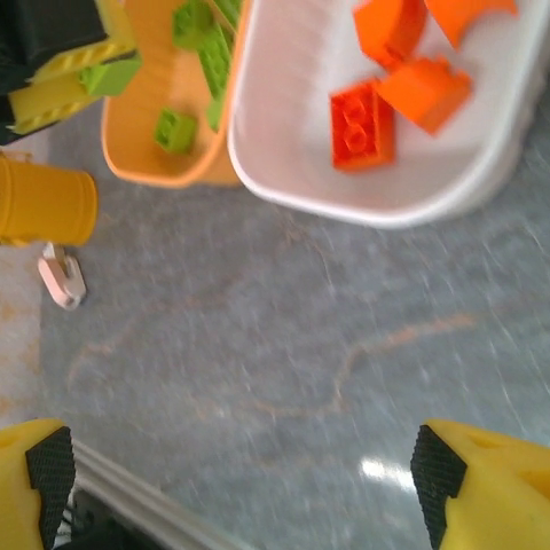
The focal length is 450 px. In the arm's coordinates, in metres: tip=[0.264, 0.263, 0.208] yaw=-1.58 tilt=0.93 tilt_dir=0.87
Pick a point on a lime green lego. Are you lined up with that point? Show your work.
Lime green lego: at (175, 131)
Spot straight below the gripper: (512, 362)
Offset right in the picture ~ -0.243 m
Offset up in the picture ~ 0.181 m
Picture right, in the arm's axes = (cos(yaw), sin(yaw)) = (cos(-1.58), sin(-1.58)) = (-0.009, -1.000)
Picture up, in the arm's axes = (-sin(yaw), cos(yaw)) = (1.000, -0.009)
Move = offset right * picture right + offset up * picture up = -0.243 * (-0.009, -1.000) + 0.181 * (1.000, -0.009) = (0.183, 0.241) m
New position = tip + move = (0.264, 0.263) + (0.183, 0.241) = (0.447, 0.504) m
Length of the move = sqrt(0.183**2 + 0.241**2) = 0.303 m
Lined up (within 0.02 m)? 0.303 >= 0.02, so no
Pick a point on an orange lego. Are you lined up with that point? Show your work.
Orange lego: at (362, 115)
Spot straight below the gripper: (512, 362)
Offset right in the picture ~ -0.065 m
Offset up in the picture ~ 0.140 m
Picture right, in the arm's axes = (cos(yaw), sin(yaw)) = (cos(-1.58), sin(-1.58)) = (-0.009, -1.000)
Picture up, in the arm's axes = (-sin(yaw), cos(yaw)) = (1.000, -0.009)
Move = offset right * picture right + offset up * picture up = -0.065 * (-0.009, -1.000) + 0.140 * (1.000, -0.009) = (0.141, 0.064) m
New position = tip + move = (0.264, 0.263) + (0.141, 0.064) = (0.405, 0.327) m
Length of the move = sqrt(0.141**2 + 0.064**2) = 0.155 m
Lined up (within 0.02 m)? 0.155 >= 0.02, so no
